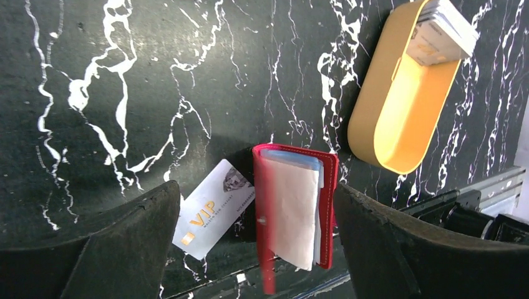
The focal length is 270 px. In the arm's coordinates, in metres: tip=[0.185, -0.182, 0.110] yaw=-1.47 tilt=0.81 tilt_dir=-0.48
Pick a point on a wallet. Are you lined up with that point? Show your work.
Wallet: pixel (293, 206)
Spot straight below the gripper: (201, 151)
Offset right in the picture: about 0.055 m
Offset up in the picture: about -0.040 m
Picture right, in the arm's axes = (cos(yaw), sin(yaw)) = (cos(-1.47), sin(-1.47)) = (0.101, -0.995)
Picture up, in the arm's axes = (-sin(yaw), cos(yaw)) = (0.995, 0.101)
Move = offset right * picture right + offset up * picture up = 0.055 * (0.101, -0.995) + (-0.040) * (0.995, 0.101) = (-0.034, -0.059) m
Goal = tip + move = (0.185, -0.182) + (-0.034, -0.059) = (0.151, -0.241) m
Length of the move = sqrt((-0.034)^2 + (-0.059)^2) = 0.068 m
Lined up (within 0.02 m)? 0.068 >= 0.02, so no
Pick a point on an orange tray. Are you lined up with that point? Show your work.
Orange tray: pixel (399, 106)
Spot straight below the gripper: (201, 151)
Offset right in the picture: about 0.254 m
Offset up in the picture: about 0.031 m
Picture right, in the arm's axes = (cos(yaw), sin(yaw)) = (cos(-1.47), sin(-1.47)) = (0.101, -0.995)
Picture up, in the arm's axes = (-sin(yaw), cos(yaw)) = (0.995, 0.101)
Move = offset right * picture right + offset up * picture up = 0.254 * (0.101, -0.995) + 0.031 * (0.995, 0.101) = (0.056, -0.250) m
Goal = tip + move = (0.185, -0.182) + (0.056, -0.250) = (0.241, -0.432) m
Length of the move = sqrt(0.056^2 + (-0.250)^2) = 0.256 m
Lined up (within 0.02 m)? 0.256 >= 0.02, so no
